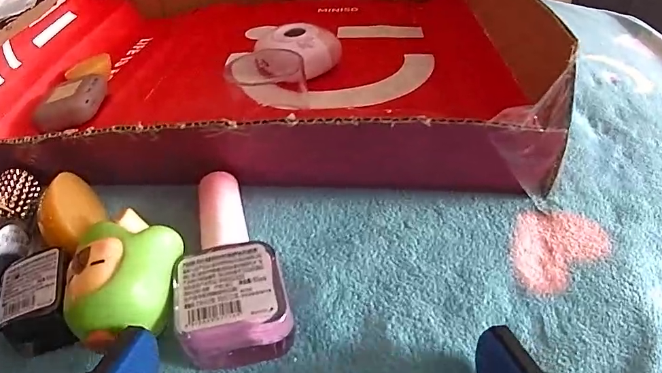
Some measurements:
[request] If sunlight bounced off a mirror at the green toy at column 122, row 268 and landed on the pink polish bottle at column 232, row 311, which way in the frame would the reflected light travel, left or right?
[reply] Right
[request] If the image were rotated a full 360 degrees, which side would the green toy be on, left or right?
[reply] Left
